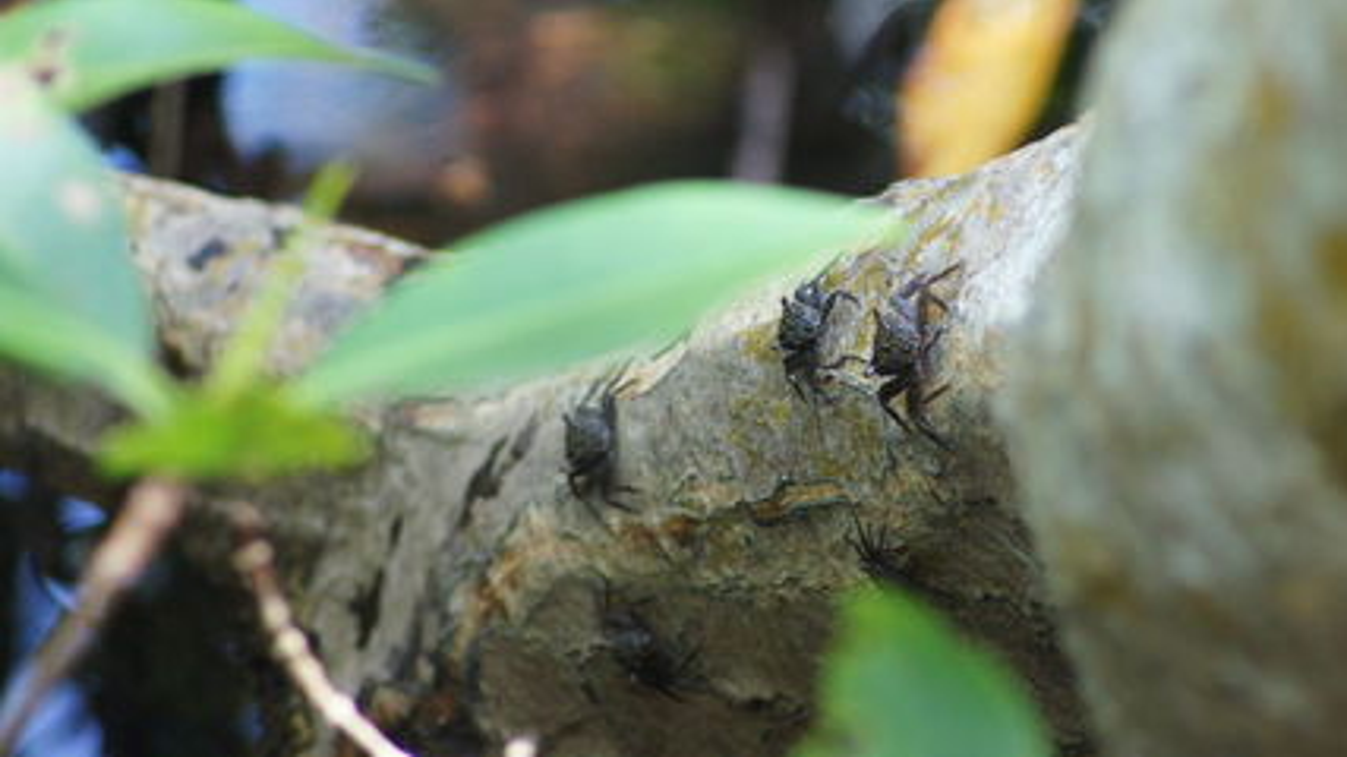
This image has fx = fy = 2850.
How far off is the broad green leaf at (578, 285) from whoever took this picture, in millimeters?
475 millimeters.
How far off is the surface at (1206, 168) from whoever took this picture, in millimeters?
494 millimeters.
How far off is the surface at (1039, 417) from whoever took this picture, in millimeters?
524 millimeters.
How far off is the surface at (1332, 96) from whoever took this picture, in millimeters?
481 millimeters.
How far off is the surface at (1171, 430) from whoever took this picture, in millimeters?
504 millimeters.
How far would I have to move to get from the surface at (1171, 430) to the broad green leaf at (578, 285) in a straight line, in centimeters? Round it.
11 centimeters.
